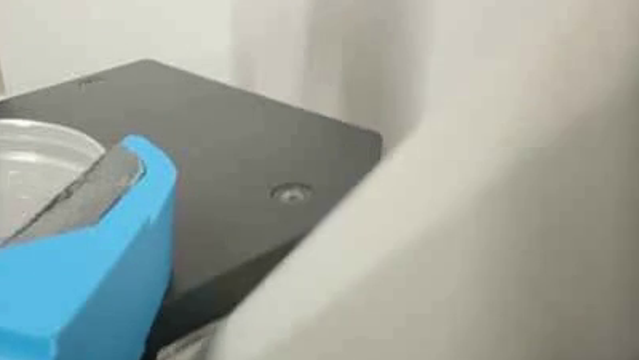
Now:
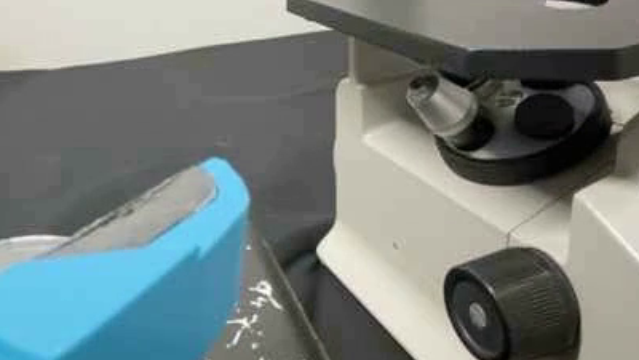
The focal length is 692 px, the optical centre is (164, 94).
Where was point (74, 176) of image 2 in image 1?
out of view
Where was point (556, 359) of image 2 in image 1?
out of view
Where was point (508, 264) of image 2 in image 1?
out of view
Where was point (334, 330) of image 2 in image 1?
out of view
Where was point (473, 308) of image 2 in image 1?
out of view
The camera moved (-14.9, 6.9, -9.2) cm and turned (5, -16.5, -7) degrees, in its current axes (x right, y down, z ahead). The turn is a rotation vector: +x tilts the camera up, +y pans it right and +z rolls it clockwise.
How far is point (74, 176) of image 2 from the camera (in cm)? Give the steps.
Same point in image 1: out of view, so can't triangulate
Estimated depth ≈ 62.0 cm
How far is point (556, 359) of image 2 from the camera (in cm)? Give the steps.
Same point in image 1: out of view, so can't triangulate
Estimated depth ≈ 27.9 cm
